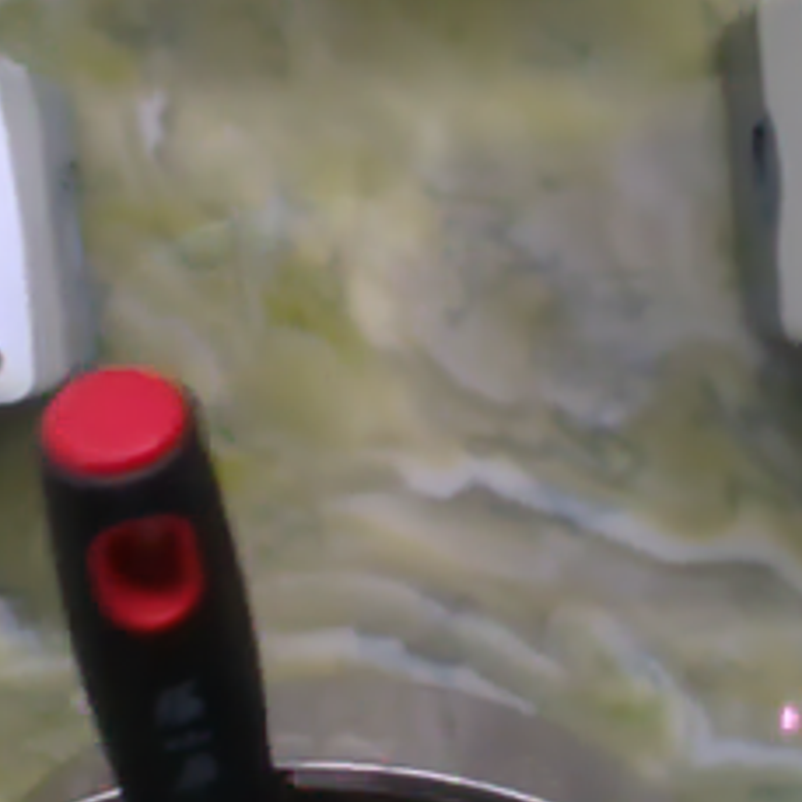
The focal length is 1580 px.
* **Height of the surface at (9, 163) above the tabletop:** 2.8 inches
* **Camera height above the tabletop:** 15.3 inches
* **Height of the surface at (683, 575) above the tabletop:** 0.0 inches
